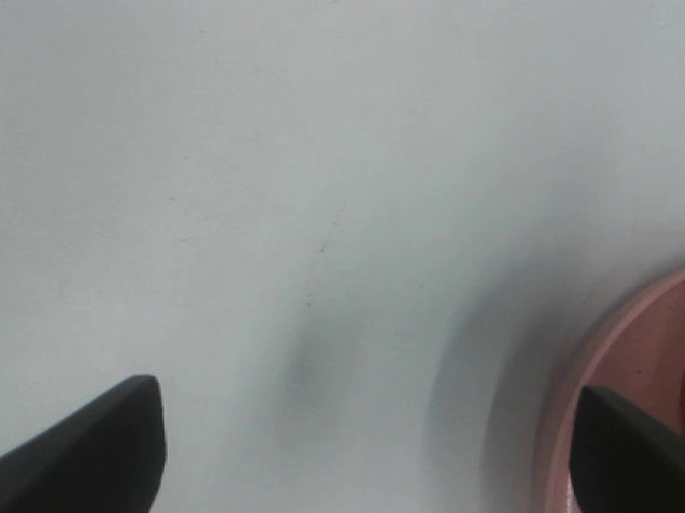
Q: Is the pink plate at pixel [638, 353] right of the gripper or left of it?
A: right
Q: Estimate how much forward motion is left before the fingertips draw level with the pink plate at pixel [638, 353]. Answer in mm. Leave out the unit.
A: 101
